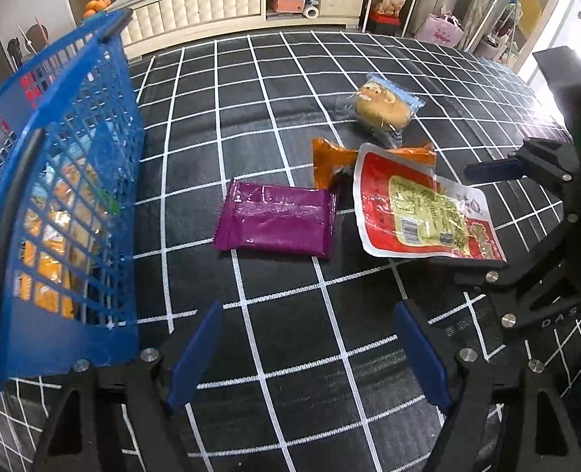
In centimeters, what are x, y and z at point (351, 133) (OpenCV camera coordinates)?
(5.5, -9.3, 22.2)

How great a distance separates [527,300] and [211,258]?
0.185 meters

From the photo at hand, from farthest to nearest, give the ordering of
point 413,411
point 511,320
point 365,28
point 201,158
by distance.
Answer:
point 365,28 → point 201,158 → point 413,411 → point 511,320

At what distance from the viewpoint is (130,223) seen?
0.172 meters

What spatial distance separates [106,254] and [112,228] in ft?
0.067

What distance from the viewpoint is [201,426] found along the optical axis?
0.404 ft

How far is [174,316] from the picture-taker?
152mm

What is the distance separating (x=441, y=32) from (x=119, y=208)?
1.874 meters

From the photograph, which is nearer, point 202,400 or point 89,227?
point 89,227

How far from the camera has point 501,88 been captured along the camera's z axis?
310 mm

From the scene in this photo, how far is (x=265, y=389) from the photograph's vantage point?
13.6cm

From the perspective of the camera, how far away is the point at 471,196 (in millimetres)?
194

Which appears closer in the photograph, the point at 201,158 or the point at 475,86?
the point at 201,158

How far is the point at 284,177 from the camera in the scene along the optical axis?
7.82 inches

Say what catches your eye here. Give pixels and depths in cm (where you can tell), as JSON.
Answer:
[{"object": "blue basket", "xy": [52, 199]}, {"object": "purple packet", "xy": [275, 221], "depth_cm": 17.3}, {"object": "wrapped bun", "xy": [383, 107], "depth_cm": 20.9}, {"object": "white cabinet", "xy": [239, 1]}, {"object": "white grid", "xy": [295, 371], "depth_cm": 14.1}, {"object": "red snack pouch", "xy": [423, 209], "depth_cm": 16.9}]

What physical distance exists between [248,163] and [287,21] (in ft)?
4.892

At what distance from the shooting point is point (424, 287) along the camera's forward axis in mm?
163

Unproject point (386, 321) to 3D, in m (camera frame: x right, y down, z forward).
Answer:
(0.061, 0.055, 0.154)
